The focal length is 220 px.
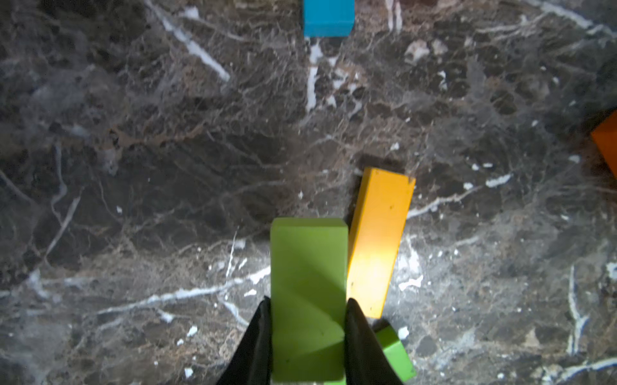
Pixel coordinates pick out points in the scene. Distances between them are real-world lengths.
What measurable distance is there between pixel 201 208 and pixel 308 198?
0.236 feet

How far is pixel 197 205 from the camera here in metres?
0.14

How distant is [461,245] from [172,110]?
217mm

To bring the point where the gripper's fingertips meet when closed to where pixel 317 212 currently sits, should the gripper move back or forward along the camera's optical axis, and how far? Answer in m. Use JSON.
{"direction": "forward", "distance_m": 0.054}

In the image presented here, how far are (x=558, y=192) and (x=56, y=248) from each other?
1.154 feet

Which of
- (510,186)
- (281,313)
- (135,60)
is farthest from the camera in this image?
(510,186)

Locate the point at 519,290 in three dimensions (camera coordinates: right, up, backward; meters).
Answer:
(0.164, -0.074, -0.164)

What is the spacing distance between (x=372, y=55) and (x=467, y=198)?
0.11 m

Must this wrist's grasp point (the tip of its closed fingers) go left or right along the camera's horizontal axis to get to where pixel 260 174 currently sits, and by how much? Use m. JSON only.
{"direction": "left", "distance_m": 0.029}

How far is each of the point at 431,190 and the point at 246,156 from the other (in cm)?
12.9

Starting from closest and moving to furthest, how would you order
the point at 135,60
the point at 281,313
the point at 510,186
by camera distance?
the point at 281,313 < the point at 135,60 < the point at 510,186

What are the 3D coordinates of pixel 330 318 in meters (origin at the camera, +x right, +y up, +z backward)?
(0.010, -0.047, -0.083)

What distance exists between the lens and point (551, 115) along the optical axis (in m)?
0.15

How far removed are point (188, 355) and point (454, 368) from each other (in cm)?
20.2

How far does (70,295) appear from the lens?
0.483 ft

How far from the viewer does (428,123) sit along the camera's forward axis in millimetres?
147

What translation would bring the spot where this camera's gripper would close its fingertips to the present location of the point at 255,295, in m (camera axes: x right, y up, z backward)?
(-0.034, -0.022, -0.058)

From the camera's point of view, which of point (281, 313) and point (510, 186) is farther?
point (510, 186)

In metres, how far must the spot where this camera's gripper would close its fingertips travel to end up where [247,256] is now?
0.07

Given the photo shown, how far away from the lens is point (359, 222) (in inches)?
5.40

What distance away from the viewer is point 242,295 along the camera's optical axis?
153 millimetres

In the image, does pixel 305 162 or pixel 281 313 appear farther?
pixel 305 162

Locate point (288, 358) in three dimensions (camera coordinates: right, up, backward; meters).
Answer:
(-0.006, -0.063, -0.084)

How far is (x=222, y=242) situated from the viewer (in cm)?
14.8

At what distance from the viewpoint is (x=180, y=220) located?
145 millimetres

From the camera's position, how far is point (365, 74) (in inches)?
5.56
